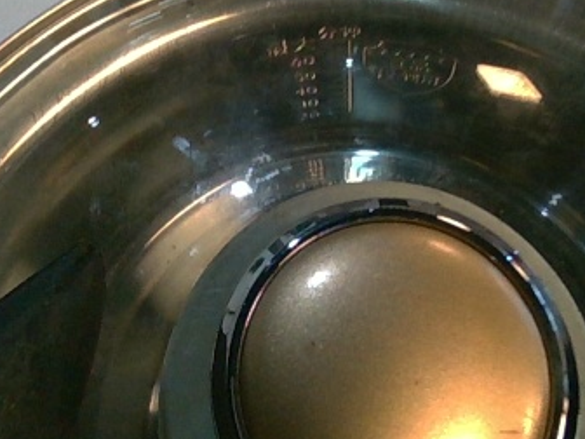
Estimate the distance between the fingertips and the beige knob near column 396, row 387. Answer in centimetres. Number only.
1.9

